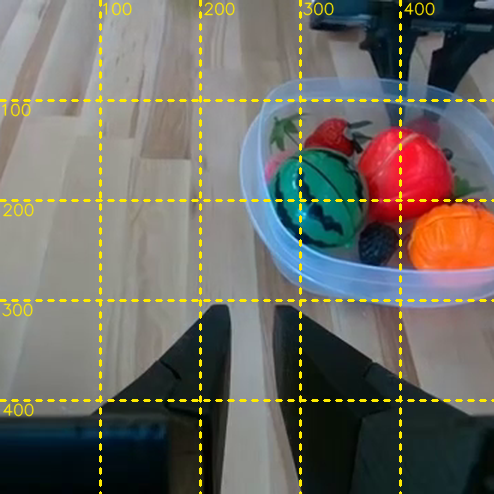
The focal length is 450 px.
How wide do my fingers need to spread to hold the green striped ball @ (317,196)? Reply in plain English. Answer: The width of the green striped ball @ (317,196) is 5 centimeters.
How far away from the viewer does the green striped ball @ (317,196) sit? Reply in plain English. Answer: The distance between the lens and the green striped ball @ (317,196) is 24 centimeters.
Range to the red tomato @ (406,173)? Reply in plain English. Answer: The image puts the red tomato @ (406,173) at a depth of 25 centimeters.
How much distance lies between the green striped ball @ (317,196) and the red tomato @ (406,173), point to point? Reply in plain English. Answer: The red tomato @ (406,173) lies at a distance from the green striped ball @ (317,196) of about 6 centimeters.
